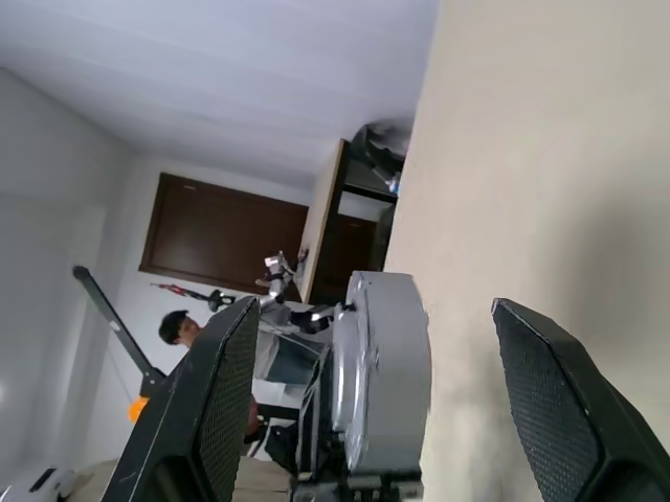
Prompt: Between the spot at pixel (245, 304) and the spot at pixel (571, 366), which is nearer the lens?
Response: The spot at pixel (571, 366)

Prompt: what depth is the spot at pixel (507, 316) at
In centimeters, please. Round it.
Response: 10 centimetres

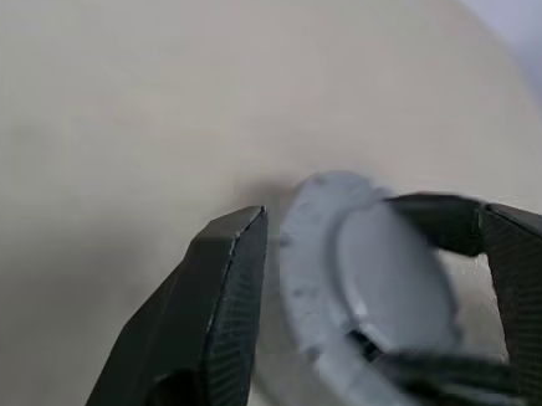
Prompt: Between the spot at pixel (438, 199) and the spot at pixel (343, 334), which is nearer the lens?
Response: The spot at pixel (343, 334)

Prompt: what depth is the spot at pixel (3, 188) at
In centimeters, please. Round it.
Response: 14 centimetres

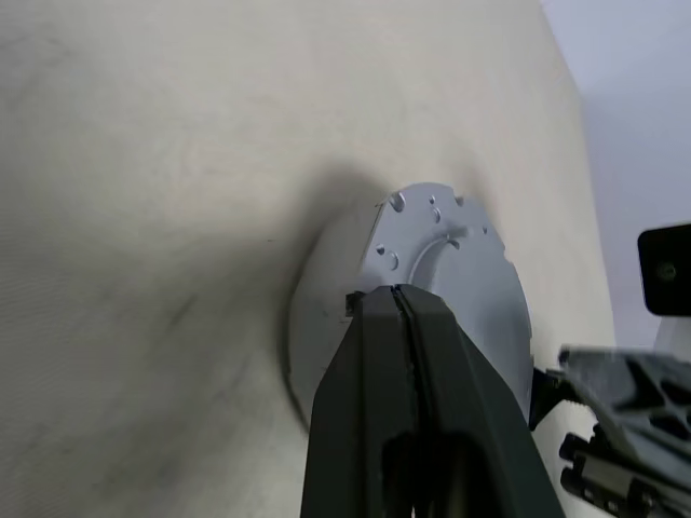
Prompt: Between the spot at pixel (410, 349) and the spot at pixel (148, 444), which is nearer the lens?
Response: The spot at pixel (410, 349)

Prompt: what depth is the spot at pixel (571, 78) at
In centimeters, please. Round it.
Response: 62 centimetres

